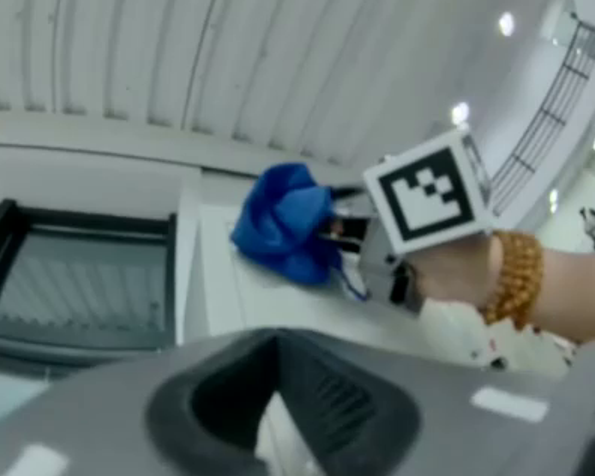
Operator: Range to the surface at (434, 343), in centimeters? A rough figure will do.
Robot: Roughly 27 centimeters.
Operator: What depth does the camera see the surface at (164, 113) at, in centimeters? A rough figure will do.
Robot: 97 centimeters from the camera.
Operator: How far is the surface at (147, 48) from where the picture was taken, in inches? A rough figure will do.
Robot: 28 inches.
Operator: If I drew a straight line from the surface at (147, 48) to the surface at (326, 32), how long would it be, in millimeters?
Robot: Just about 931 millimeters.
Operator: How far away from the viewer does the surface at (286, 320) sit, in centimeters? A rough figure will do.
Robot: Estimated at 21 centimeters.
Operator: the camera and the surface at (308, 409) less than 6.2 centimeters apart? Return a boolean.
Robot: False
